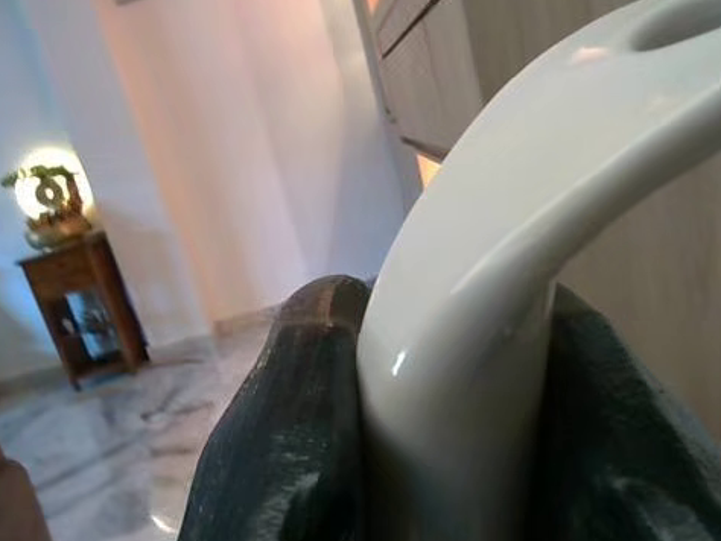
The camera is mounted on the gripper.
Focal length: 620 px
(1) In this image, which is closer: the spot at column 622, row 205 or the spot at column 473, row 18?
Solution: The spot at column 622, row 205
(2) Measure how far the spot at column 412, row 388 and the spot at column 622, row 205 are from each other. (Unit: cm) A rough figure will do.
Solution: 3 centimeters
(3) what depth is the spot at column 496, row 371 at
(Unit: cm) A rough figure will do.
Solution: 6 centimeters
